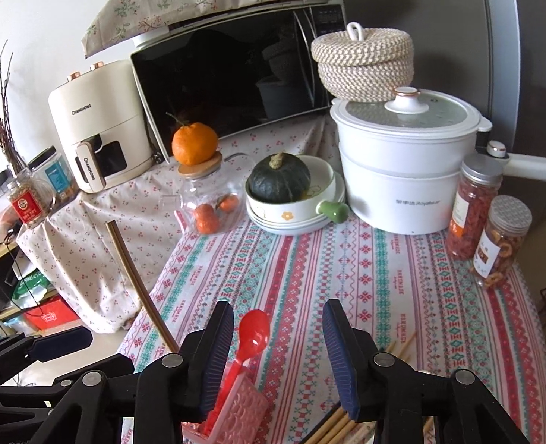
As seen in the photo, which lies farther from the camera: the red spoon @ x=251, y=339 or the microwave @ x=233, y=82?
The microwave is further.
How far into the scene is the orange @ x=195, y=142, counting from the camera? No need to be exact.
Somewhere near 44 centimeters.
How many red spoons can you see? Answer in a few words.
Just one
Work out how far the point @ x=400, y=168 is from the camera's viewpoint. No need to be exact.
Maybe 32 centimeters.
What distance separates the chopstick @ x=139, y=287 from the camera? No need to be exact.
Looks like 20 centimeters.
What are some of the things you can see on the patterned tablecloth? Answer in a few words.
White pot, bowl, jars, pink basket, chopsticks
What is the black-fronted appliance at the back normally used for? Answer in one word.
Heating
